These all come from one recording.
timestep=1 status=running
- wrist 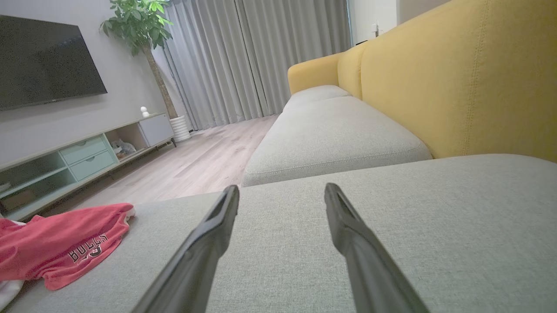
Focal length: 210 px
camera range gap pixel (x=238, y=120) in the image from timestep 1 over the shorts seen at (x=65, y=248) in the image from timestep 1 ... 3.502 meters
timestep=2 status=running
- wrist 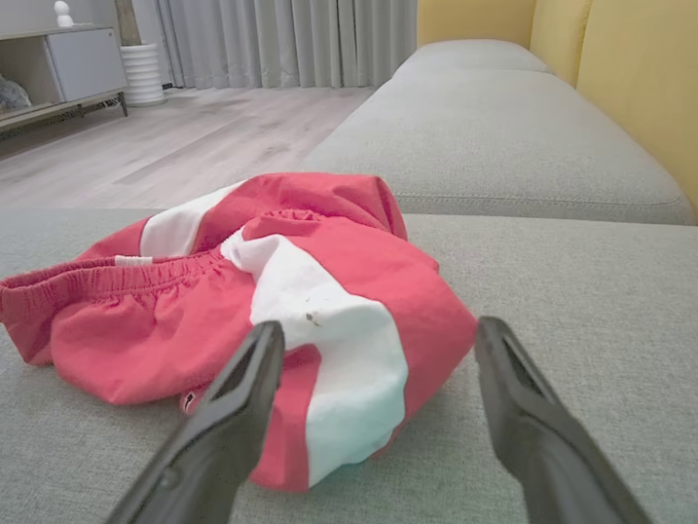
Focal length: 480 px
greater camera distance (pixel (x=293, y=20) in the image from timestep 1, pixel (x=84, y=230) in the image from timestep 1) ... pixel (x=293, y=20) in the image from timestep 1
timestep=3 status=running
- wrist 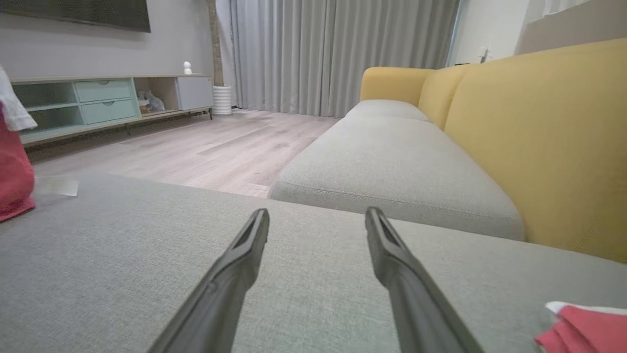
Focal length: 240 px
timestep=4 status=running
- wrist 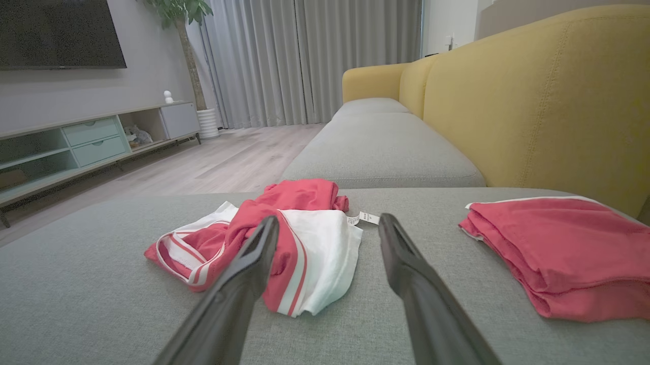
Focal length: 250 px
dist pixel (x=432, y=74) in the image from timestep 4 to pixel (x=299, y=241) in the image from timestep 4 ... 1.424 meters
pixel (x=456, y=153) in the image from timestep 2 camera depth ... 0.682 meters
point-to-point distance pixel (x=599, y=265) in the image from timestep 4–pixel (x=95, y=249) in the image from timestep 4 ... 0.588 meters
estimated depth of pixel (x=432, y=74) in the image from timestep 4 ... 1.313 meters
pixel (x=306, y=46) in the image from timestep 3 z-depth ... 3.259 meters
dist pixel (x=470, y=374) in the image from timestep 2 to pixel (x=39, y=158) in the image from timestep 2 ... 2.517 meters
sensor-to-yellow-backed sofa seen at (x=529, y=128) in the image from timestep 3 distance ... 0.558 meters
